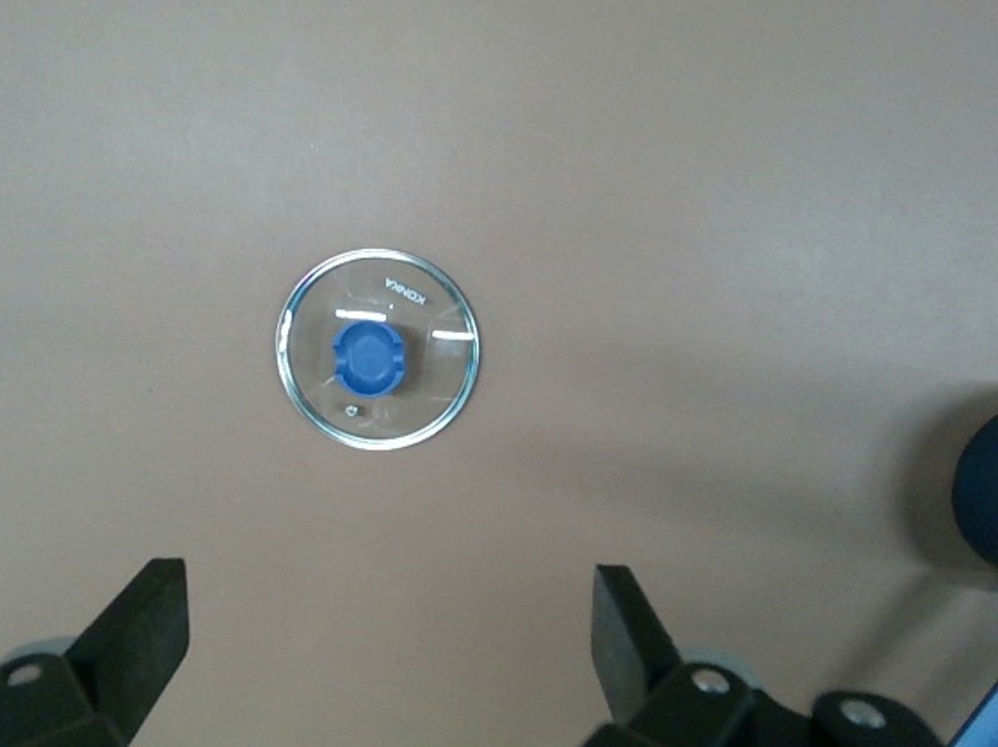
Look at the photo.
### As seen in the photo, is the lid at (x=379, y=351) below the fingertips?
No.

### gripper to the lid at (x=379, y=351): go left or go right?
Left.

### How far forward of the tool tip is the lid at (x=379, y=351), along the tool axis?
About 374 mm.

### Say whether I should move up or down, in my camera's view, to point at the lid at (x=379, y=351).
Up.

